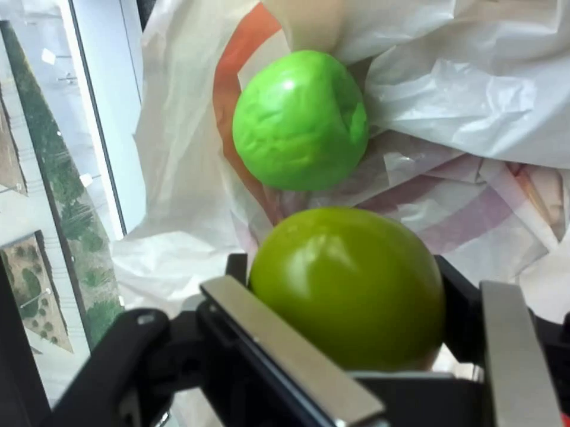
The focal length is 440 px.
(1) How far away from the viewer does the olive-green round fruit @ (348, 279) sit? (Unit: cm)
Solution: Approximately 12.5 cm.
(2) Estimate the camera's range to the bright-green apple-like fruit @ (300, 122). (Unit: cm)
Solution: Around 21.4 cm.
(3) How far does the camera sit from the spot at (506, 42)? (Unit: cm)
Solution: Maybe 21.6 cm.
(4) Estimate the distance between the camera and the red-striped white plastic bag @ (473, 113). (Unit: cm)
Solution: The red-striped white plastic bag @ (473, 113) sits about 23.7 cm away.
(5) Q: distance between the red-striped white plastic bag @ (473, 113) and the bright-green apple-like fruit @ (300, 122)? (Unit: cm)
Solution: About 9.4 cm.
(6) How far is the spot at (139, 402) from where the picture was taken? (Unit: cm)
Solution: Estimated at 8.2 cm.
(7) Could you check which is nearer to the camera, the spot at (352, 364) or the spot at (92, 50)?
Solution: The spot at (352, 364) is the nearer one.
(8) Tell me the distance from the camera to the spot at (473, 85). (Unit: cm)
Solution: Its depth is about 23.5 cm.
